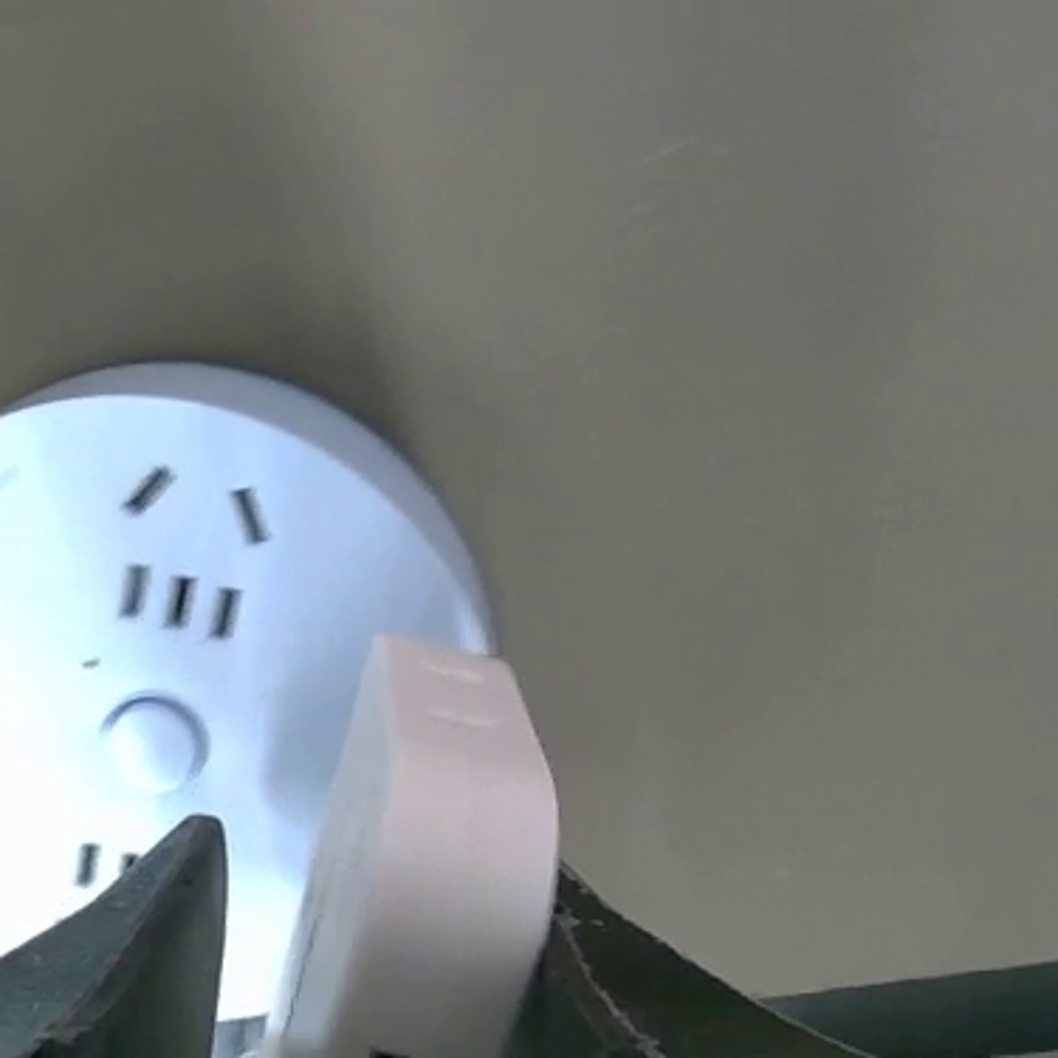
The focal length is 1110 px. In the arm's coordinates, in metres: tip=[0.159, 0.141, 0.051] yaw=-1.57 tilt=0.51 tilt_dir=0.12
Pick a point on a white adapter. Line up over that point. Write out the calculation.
White adapter: pixel (421, 929)
Spot straight below the gripper: (353, 836)
Gap right in the picture: about 0.010 m
Gap up in the picture: about 0.016 m, ignoring height (the point only appears below the landing spot because of the viewpoint)
Picture right, in the arm's axes = (cos(yaw), sin(yaw)) = (cos(-1.57), sin(-1.57)) = (0.001, -1.000)
Picture up, in the arm's axes = (-sin(yaw), cos(yaw)) = (1.000, 0.001)
Move = gap right * picture right + gap up * picture up = 0.010 * (0.001, -1.000) + 0.016 * (1.000, 0.001) = (0.016, -0.010) m
Goal = tip + move = (0.159, 0.141) + (0.016, -0.010) = (0.175, 0.131) m
Distance to move = sqrt(0.016^2 + (-0.010)^2) = 0.019 m
Lined up already (within 0.02 m)? 0.019 < 0.02, so yes
